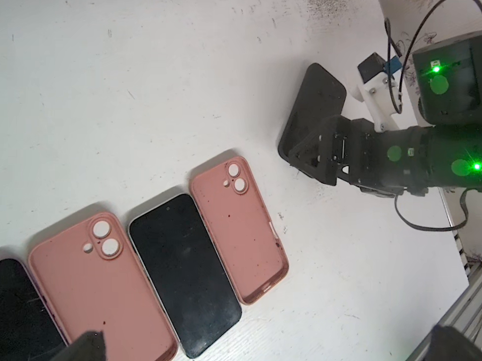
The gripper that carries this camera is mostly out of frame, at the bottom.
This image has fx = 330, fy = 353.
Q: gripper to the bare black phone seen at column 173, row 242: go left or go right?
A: I'd say left.
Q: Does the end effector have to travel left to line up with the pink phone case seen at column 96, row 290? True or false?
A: true
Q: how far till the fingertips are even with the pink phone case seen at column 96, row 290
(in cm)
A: I'd say 15.7 centimeters.
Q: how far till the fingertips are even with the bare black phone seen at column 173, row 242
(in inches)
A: Around 8.1 inches forward.
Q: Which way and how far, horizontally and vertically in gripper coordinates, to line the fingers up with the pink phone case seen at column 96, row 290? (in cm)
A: The gripper should go 15.7 centimeters left and 14.9 centimeters down.
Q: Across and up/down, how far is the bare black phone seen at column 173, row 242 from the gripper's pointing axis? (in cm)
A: You'd move 10.0 centimeters left and 13.8 centimeters down.
